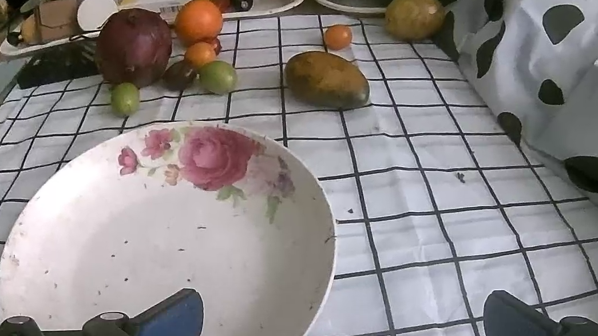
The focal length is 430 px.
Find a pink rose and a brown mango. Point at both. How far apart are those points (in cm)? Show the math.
Pink rose: at (215, 158), depth ≈ 28.0 cm
Brown mango: at (327, 79), depth ≈ 33.1 cm
Offset across the image ≈ 9.8 cm
Depth offset = 33.1 − 28.0 = 5.1 cm
Distance = √(offset across the image² + depth offset²) = √(9.8² + 5.1²) = 11.0 cm
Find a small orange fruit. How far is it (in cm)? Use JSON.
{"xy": [337, 37], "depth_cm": 41.5}
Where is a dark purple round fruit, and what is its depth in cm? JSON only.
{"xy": [134, 46], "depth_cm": 32.5}
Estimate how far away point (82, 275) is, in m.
0.221
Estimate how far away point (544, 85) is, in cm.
33.3
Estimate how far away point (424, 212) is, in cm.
27.4
